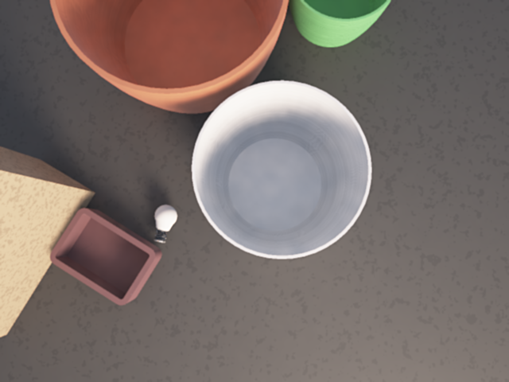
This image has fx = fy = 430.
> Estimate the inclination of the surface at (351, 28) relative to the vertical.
around 3°
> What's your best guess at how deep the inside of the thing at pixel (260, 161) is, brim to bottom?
around 0.130 meters
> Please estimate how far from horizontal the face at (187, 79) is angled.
around 0°
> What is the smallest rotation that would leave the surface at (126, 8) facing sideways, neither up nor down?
around 13°
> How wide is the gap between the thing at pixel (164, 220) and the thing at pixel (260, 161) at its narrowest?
around 0.055 meters
